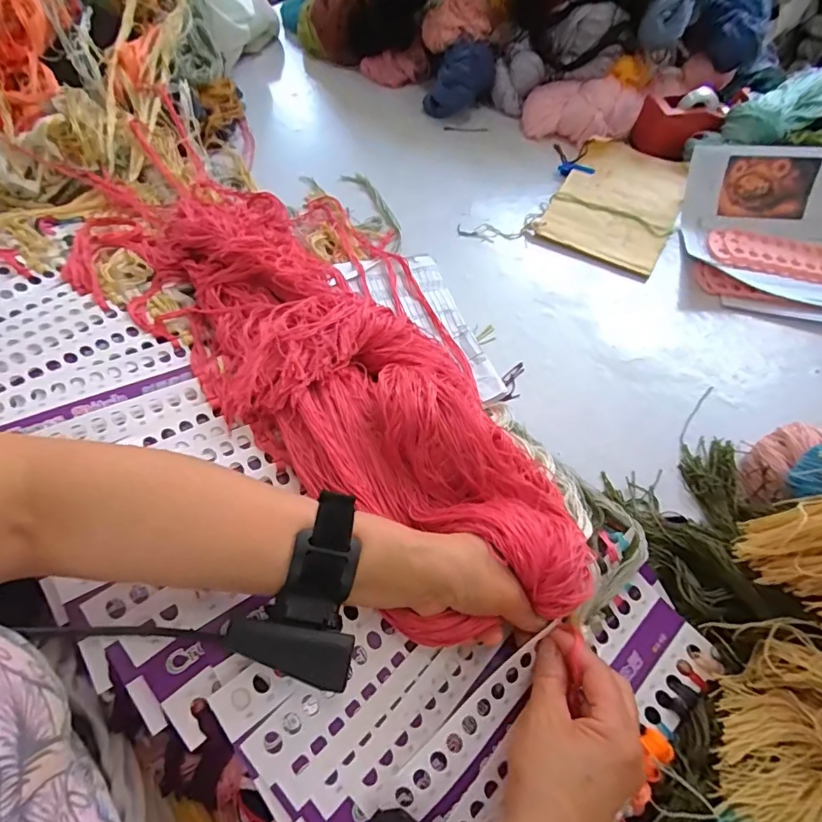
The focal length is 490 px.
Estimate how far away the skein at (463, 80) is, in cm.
70.6
